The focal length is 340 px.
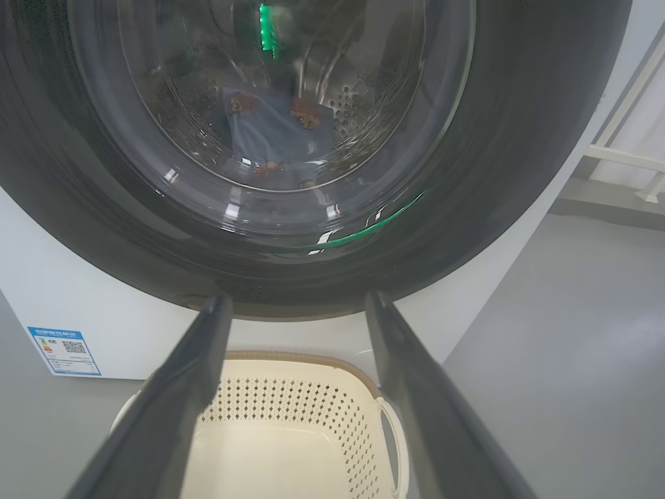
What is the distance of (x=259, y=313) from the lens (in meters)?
0.36

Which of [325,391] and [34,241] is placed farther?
[325,391]

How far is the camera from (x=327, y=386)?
0.47 metres

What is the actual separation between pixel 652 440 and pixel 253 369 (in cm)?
68.6

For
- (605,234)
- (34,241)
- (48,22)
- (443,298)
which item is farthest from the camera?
(605,234)

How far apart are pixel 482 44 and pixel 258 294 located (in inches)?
11.10

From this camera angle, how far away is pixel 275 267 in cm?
33.0

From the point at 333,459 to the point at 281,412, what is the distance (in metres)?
0.10

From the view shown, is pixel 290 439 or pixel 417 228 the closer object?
pixel 417 228

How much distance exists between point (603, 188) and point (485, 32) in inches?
51.55

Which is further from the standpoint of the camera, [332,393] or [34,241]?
[332,393]

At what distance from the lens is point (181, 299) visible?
1.087 ft

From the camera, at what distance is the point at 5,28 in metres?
0.20

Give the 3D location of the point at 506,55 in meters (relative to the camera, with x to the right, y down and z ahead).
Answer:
(0.125, -0.139, 0.244)

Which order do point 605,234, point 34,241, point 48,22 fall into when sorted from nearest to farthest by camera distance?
point 48,22
point 34,241
point 605,234

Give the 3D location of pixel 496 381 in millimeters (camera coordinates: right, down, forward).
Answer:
(289, 233, 619)

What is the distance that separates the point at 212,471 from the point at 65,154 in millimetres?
416

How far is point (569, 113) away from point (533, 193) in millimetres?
68

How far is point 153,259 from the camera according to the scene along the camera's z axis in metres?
0.30

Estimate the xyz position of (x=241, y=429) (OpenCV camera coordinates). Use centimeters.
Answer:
(-13.0, 25.8, 48.1)

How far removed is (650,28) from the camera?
0.27 metres

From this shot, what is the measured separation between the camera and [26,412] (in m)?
0.43

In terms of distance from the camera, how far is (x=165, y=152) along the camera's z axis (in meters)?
0.30
